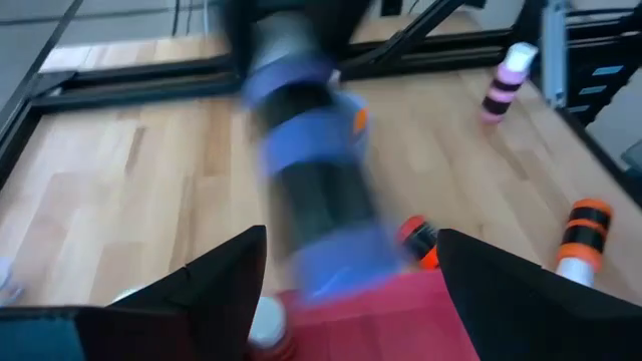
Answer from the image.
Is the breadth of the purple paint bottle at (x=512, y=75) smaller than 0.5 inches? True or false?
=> False
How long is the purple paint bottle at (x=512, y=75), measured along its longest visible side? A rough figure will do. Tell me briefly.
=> Somewhere around 4 inches.
